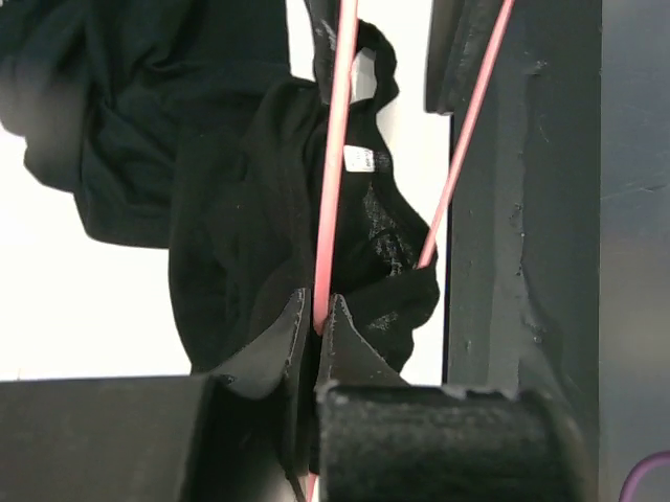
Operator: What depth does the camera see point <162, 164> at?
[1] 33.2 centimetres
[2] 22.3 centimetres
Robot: 1
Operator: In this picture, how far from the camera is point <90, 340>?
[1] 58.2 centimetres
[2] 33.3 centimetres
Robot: 2
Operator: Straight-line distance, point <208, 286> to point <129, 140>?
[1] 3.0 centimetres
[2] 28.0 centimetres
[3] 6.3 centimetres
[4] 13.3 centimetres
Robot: 4
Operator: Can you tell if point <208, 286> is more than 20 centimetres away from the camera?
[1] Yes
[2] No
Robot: 1
